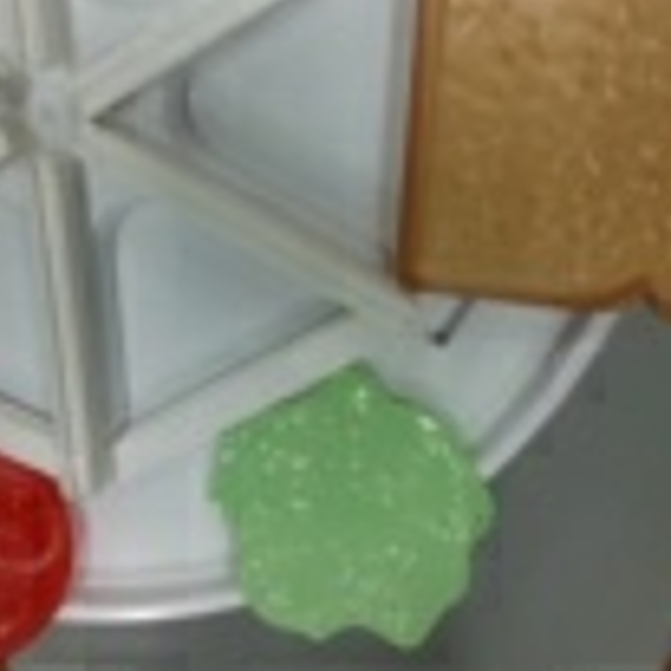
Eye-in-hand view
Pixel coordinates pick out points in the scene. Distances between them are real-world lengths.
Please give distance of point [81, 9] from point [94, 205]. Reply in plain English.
Estimated: 1.6 inches.

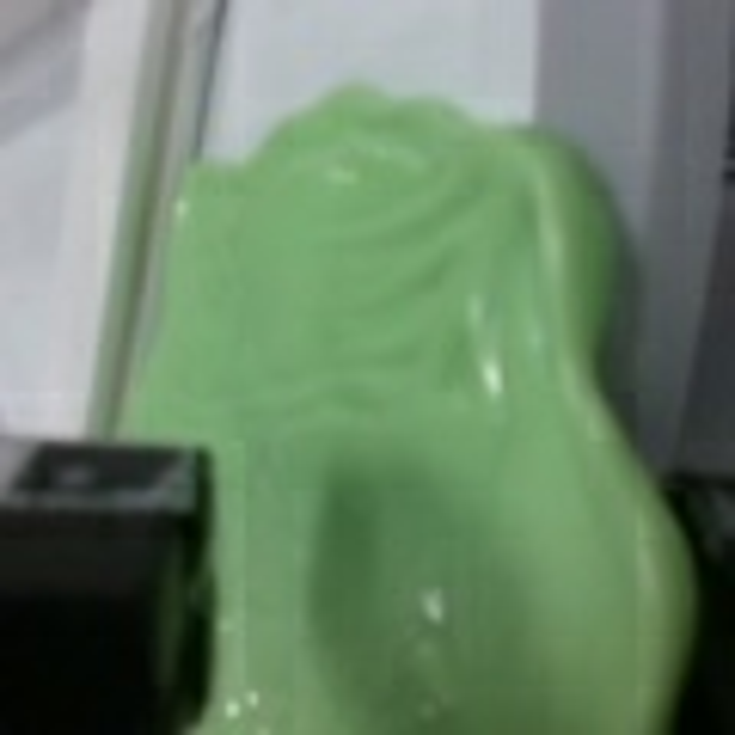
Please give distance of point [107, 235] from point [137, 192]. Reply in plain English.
Estimated: 0.2 inches.

